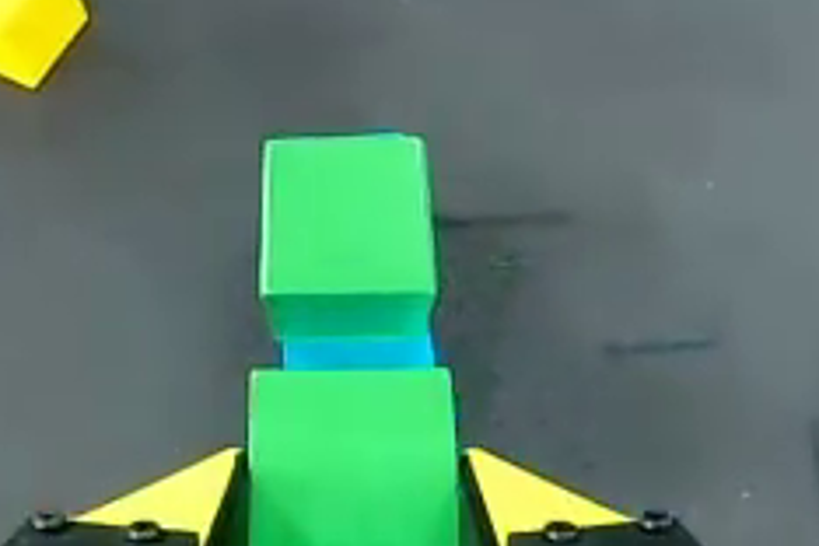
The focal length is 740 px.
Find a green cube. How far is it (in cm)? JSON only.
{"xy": [351, 446], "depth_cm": 9.8}
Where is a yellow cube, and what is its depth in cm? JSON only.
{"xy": [12, 8], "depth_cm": 18.7}
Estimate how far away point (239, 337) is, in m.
0.175
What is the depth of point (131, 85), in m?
0.209
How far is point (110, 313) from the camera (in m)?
0.177
